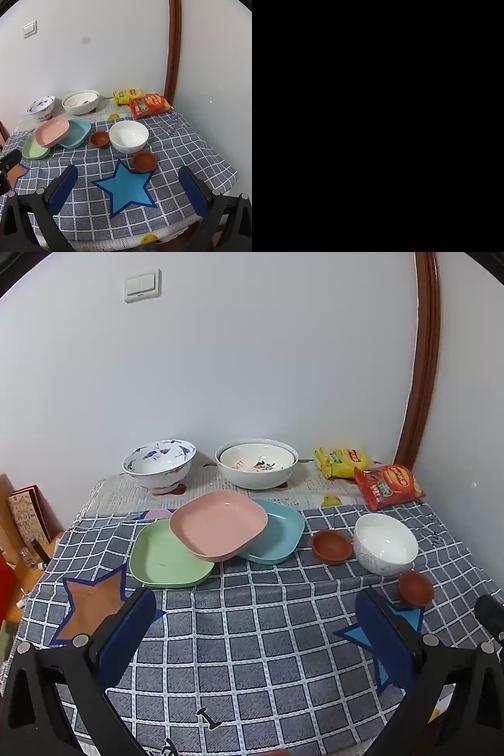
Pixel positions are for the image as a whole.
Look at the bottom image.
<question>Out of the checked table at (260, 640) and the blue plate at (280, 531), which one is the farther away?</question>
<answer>The more distant is the blue plate.</answer>
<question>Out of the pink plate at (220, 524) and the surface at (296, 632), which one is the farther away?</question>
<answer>The more distant is the pink plate at (220, 524).</answer>
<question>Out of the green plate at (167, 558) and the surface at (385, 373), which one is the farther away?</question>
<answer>The more distant is the surface at (385, 373).</answer>
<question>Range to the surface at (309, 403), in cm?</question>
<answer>It's 61.0 cm away.</answer>
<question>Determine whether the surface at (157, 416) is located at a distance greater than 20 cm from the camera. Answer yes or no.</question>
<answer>yes</answer>
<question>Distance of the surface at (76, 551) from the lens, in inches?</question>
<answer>I'd estimate 14.5 in.</answer>
